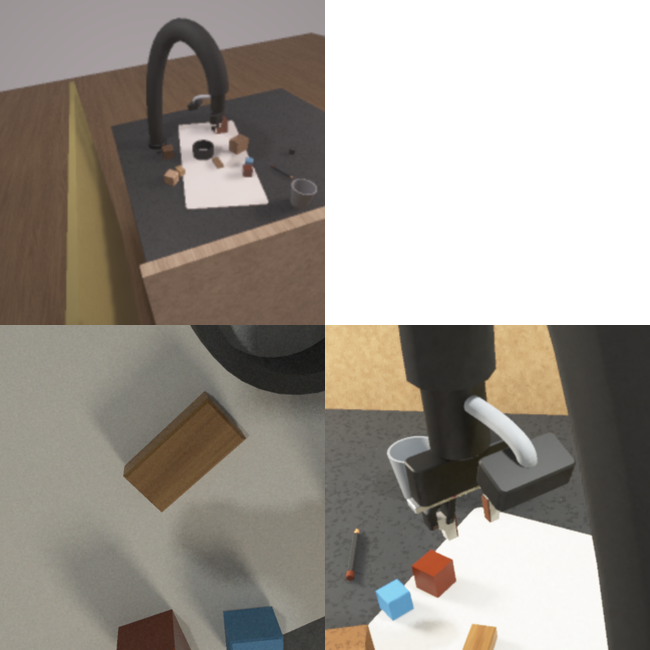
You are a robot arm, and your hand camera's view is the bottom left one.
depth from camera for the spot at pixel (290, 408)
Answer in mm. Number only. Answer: 264
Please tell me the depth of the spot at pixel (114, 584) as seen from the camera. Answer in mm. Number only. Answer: 301
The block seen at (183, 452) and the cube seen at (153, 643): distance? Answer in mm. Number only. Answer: 111
